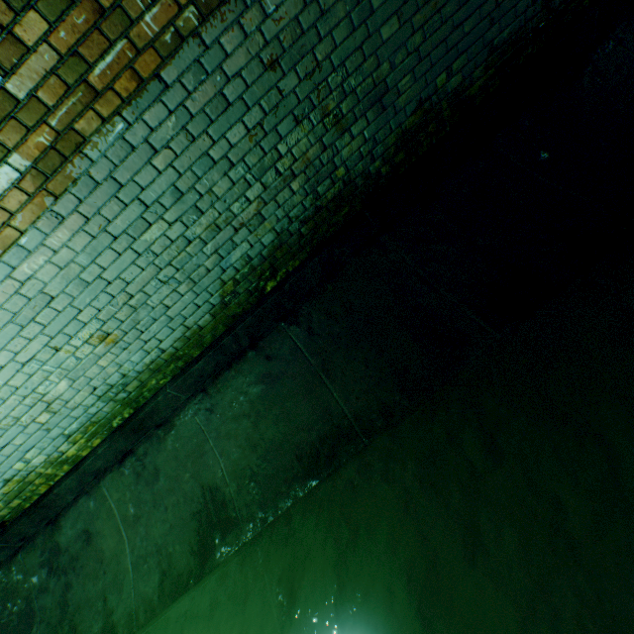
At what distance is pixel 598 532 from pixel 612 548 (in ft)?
0.24

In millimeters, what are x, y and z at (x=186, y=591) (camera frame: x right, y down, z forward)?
(-1069, 2256, 2602)

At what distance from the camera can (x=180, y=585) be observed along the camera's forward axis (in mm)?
2617

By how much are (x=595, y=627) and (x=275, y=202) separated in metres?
3.10

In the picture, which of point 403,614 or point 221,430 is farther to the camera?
point 221,430

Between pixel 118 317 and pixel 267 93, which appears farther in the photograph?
pixel 118 317

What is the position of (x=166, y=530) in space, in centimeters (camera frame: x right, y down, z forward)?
(-138, 196, 292)

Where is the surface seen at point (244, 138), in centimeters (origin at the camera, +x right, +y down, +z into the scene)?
(-50, -122, 217)

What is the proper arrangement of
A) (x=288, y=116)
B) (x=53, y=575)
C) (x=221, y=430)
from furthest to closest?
(x=53, y=575) → (x=221, y=430) → (x=288, y=116)

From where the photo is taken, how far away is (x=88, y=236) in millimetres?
2109

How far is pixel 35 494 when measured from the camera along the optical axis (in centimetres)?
325

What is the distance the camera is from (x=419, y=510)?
213cm

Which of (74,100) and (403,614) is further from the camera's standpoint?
(403,614)

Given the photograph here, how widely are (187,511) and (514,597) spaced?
8.39 ft

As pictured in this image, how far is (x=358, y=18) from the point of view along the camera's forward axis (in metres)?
2.04

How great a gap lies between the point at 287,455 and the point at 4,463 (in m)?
2.59

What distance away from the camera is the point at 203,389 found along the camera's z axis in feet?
10.3

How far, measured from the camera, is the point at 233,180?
2.30 metres

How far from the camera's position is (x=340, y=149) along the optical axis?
250 centimetres

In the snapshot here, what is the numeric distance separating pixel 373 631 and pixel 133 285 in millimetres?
2834

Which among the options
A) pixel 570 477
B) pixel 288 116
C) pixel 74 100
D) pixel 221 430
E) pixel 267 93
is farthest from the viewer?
pixel 221 430

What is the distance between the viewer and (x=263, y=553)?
2.53 meters

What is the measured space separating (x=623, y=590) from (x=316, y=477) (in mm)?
1766
